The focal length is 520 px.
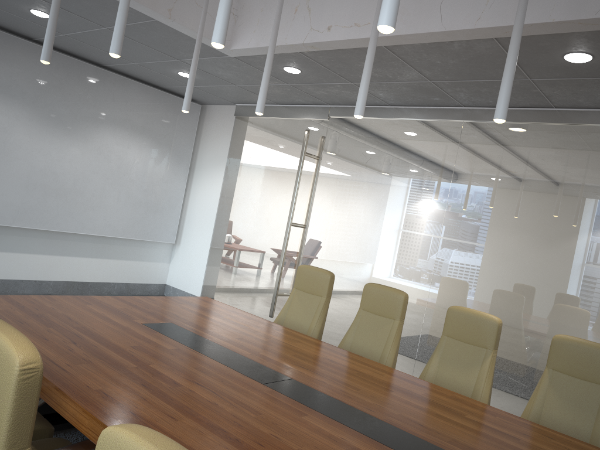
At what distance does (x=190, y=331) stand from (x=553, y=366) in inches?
101

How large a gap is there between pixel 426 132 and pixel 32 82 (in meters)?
5.24

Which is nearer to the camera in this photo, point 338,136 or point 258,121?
point 338,136

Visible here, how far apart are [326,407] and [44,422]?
5.24 ft

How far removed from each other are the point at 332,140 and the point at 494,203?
8.15 ft

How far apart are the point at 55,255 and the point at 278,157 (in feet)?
12.0

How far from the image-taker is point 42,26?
6.21m

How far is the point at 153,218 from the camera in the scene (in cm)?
874

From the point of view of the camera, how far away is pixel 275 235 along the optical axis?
7822mm

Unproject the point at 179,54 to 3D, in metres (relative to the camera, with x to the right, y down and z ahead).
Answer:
(-1.47, -2.06, 6.29)

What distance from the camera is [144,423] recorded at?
214cm

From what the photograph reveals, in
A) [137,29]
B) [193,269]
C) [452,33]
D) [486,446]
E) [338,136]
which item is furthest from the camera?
[193,269]

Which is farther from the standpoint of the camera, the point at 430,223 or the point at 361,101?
the point at 430,223

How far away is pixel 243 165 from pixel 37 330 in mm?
5615

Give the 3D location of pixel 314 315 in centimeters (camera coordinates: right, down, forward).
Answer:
(14, 86, 494)

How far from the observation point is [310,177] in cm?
753

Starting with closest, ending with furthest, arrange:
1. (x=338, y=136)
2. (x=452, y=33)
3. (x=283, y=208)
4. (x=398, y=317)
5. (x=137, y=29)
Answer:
(x=452, y=33) < (x=398, y=317) < (x=137, y=29) < (x=338, y=136) < (x=283, y=208)

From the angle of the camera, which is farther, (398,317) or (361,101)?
(398,317)

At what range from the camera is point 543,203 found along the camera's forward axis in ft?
18.0

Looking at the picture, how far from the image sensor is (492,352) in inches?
154

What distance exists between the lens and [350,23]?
15.2 feet

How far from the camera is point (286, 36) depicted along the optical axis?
511 cm

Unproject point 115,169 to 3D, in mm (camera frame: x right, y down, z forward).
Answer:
(-2871, -860, 8070)
